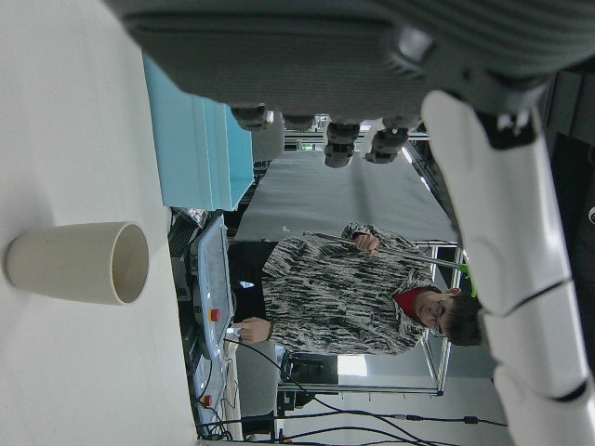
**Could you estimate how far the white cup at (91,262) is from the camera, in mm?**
I'd estimate 360 mm.

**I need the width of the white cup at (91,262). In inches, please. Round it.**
Best guess: 3 in.

